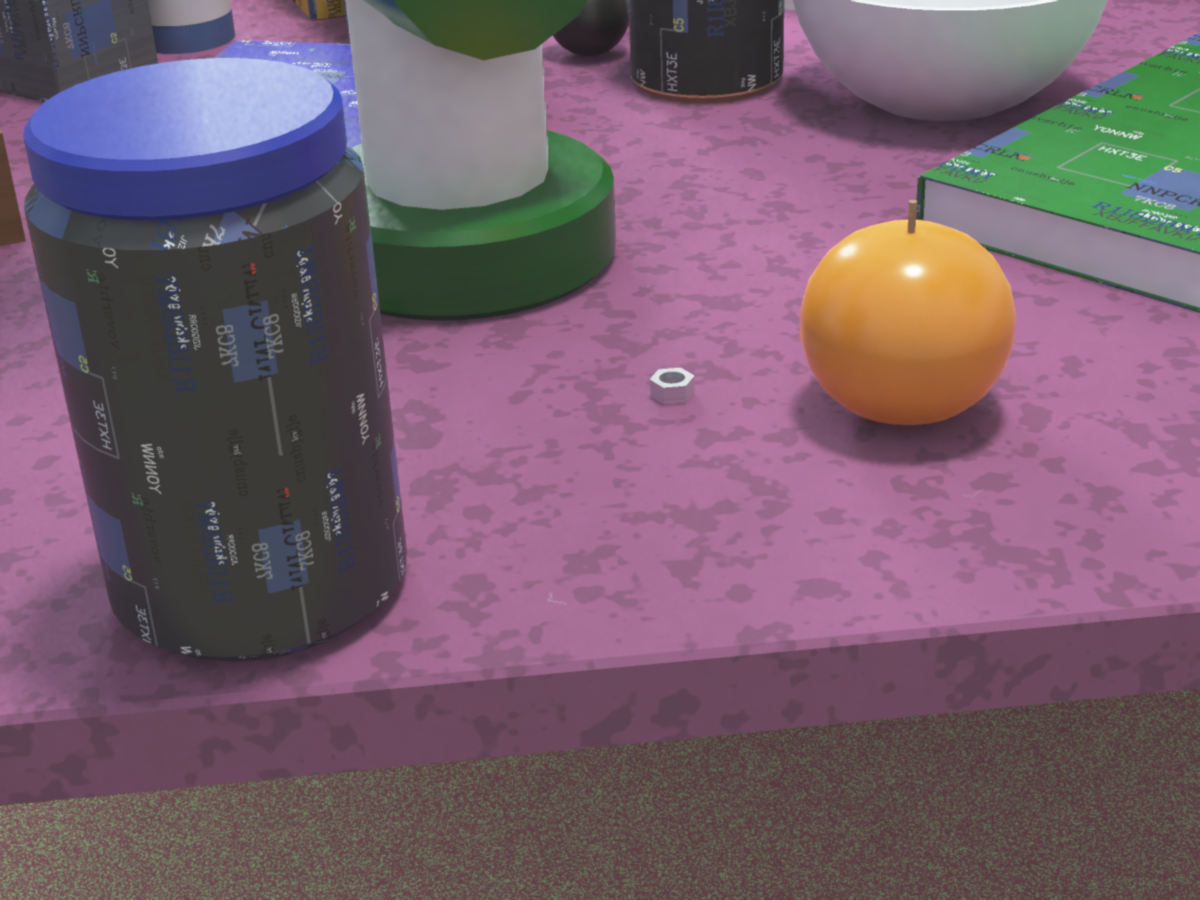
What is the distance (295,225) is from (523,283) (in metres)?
0.230

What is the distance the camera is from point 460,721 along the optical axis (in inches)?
18.79

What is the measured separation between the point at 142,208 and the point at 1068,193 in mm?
388

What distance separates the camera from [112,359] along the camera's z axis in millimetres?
431

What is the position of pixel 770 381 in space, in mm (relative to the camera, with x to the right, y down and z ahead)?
(57, -23, 604)

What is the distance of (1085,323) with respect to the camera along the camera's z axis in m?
0.632

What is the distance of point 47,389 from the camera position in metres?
0.620

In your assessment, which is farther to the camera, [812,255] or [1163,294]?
[812,255]

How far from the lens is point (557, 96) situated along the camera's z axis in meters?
0.862

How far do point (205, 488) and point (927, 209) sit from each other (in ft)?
1.176

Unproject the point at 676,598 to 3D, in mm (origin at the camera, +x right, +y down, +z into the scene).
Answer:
(21, 41, 496)

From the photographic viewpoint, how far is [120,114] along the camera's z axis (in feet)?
1.426

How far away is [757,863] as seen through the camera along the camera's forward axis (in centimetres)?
151.6

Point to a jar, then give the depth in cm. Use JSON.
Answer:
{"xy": [220, 351], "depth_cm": 42.7}

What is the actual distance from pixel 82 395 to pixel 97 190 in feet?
0.193

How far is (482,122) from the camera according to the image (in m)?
0.641

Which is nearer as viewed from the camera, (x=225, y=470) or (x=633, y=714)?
(x=225, y=470)

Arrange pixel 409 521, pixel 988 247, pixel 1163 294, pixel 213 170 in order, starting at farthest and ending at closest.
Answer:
pixel 988 247, pixel 1163 294, pixel 409 521, pixel 213 170
